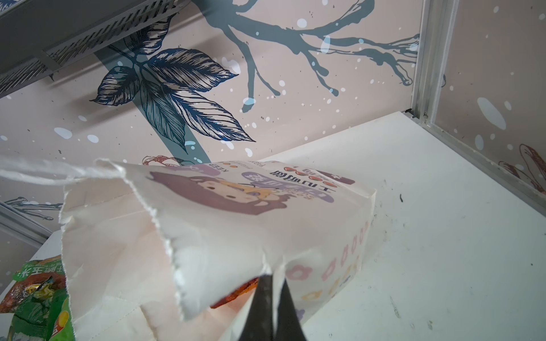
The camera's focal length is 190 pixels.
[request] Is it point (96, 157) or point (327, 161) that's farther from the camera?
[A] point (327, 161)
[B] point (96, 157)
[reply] [B]
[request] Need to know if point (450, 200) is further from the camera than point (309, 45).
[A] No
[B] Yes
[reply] [A]
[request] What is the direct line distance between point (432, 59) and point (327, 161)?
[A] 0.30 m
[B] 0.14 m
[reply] [A]
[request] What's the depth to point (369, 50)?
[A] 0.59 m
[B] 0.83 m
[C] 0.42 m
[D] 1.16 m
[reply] [C]
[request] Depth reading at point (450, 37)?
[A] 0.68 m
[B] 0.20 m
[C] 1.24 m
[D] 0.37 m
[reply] [D]
